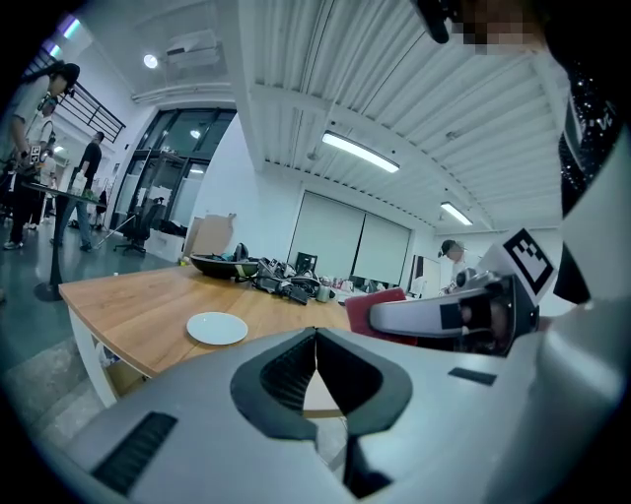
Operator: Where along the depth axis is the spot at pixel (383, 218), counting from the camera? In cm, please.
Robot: The depth is 394.1 cm.
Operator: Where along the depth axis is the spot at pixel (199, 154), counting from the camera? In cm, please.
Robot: The depth is 295.9 cm.
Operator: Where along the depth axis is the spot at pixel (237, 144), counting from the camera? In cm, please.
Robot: The depth is 291.0 cm.
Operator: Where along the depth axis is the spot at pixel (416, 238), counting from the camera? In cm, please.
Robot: The depth is 412.4 cm.
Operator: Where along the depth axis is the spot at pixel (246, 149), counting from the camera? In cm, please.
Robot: The depth is 297.4 cm.
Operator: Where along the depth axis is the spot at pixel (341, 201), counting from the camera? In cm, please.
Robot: The depth is 359.5 cm.
